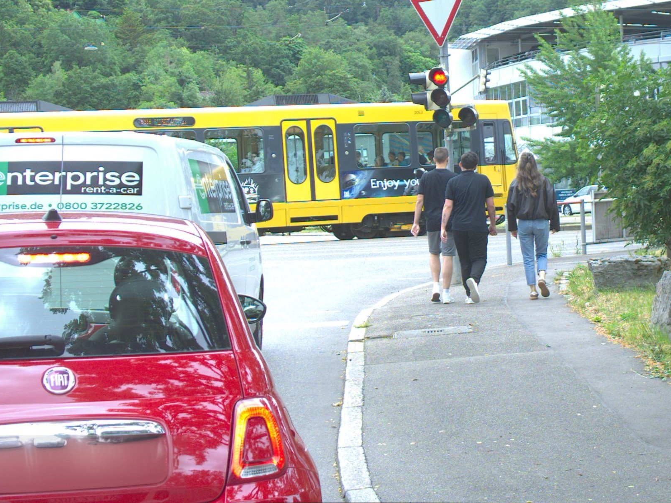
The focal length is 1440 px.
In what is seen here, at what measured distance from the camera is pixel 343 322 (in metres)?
16.5

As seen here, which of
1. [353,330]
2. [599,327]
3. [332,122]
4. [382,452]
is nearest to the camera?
[382,452]

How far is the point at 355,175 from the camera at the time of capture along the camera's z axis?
3595 centimetres

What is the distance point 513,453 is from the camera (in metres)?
8.00

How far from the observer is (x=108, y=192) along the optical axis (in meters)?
9.07

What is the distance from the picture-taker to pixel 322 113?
35.8 meters

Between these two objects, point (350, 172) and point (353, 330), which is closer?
point (353, 330)

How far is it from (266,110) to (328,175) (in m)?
2.20

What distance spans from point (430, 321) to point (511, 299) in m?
2.46

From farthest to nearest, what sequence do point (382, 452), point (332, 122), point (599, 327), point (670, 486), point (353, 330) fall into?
point (332, 122) → point (353, 330) → point (599, 327) → point (382, 452) → point (670, 486)

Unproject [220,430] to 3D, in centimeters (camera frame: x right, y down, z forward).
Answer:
(-34, 52, 425)

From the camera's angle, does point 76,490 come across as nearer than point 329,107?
Yes

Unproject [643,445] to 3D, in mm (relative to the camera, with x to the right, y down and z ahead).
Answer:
(1732, 1083, 8056)

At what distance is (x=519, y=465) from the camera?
767cm

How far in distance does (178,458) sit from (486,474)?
12.1 feet

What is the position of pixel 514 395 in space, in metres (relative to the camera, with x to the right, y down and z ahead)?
(1.23, 0.98, 9.86)

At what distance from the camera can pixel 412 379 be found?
10862 millimetres

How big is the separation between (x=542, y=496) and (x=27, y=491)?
3447 mm

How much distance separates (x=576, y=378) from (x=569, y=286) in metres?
7.45

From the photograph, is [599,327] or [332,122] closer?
[599,327]

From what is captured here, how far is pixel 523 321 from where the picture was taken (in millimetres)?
14314

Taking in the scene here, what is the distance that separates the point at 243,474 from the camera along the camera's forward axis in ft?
13.9

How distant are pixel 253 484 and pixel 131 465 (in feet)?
1.25
